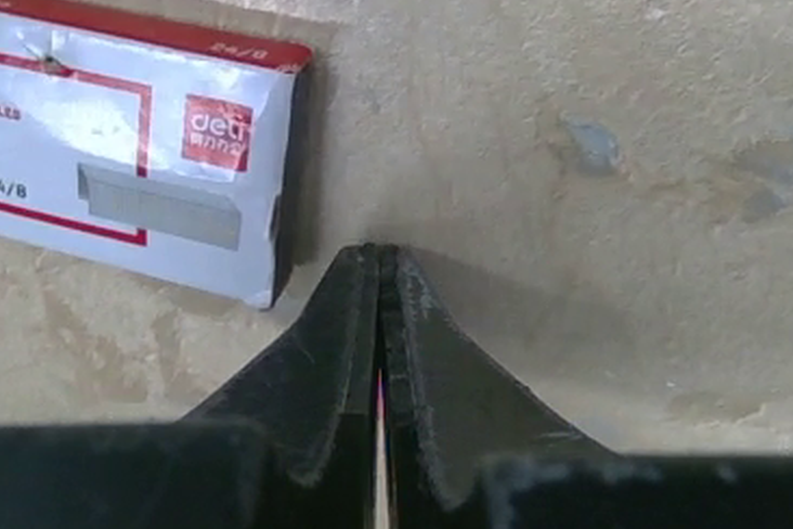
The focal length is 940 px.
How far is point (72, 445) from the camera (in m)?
0.034
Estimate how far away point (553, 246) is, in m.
0.143
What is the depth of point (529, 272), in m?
0.146
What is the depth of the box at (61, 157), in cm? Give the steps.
Real span: about 3.9 cm
Edge pixels: (44, 245), (92, 5)
Apparent span = sqrt((92 - 44)^2 + (245 - 5)^2) = 245 px
Depth = focal length * real span / apparent span = 940 * 3.9 / 245 = 15.0 cm
